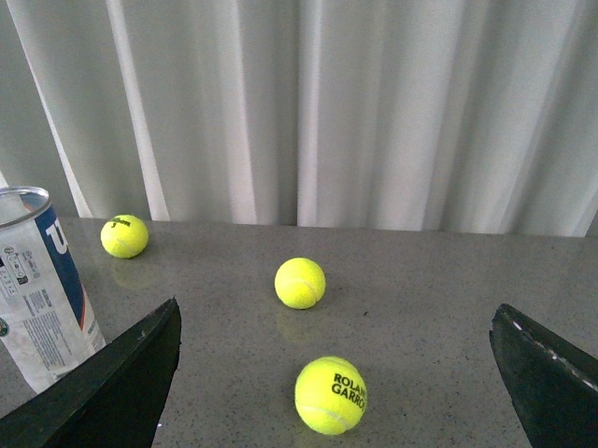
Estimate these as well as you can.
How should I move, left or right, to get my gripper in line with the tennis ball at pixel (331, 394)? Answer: right
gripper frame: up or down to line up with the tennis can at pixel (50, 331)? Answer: down
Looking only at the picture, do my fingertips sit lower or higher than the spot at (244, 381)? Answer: higher
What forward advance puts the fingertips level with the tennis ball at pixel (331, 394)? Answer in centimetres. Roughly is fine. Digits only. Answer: 13
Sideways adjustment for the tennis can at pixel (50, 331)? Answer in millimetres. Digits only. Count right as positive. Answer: -225
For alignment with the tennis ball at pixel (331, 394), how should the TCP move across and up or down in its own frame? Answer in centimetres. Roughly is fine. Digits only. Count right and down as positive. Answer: 2, 22
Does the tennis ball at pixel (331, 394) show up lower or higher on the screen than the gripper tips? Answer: lower
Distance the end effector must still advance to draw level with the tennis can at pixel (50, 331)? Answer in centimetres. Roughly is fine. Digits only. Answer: 16
